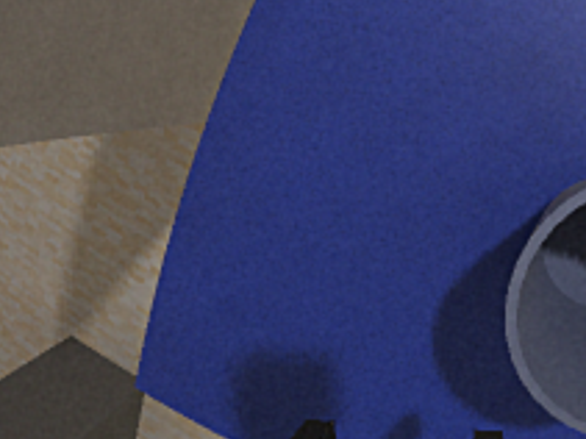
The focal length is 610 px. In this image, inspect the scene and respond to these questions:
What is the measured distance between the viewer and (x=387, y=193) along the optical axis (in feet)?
0.770

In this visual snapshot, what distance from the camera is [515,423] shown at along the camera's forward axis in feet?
0.772

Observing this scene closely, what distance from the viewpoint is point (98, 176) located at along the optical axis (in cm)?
138.6

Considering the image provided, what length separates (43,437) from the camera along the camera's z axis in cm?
115.0

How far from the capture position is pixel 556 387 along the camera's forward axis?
15.5 centimetres

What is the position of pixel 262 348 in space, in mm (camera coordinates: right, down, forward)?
(-15, 56, 267)

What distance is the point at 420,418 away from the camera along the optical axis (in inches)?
9.80

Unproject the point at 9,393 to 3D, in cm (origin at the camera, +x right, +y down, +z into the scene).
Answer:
(-65.0, 35.9, 122.5)

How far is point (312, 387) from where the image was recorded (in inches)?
10.35

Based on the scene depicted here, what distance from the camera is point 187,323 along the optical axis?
0.278 m

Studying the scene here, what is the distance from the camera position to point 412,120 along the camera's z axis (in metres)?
0.226
